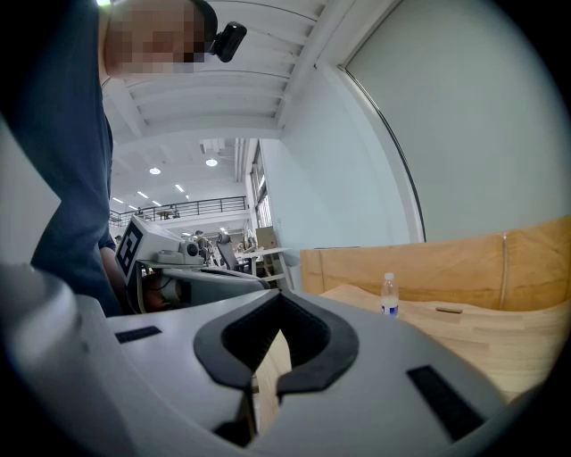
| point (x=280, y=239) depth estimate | 2.4m |
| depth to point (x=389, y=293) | 0.4m |
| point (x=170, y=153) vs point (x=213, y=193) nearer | point (x=170, y=153) |
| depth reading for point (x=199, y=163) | 4.6m |
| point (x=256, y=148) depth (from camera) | 4.4m |
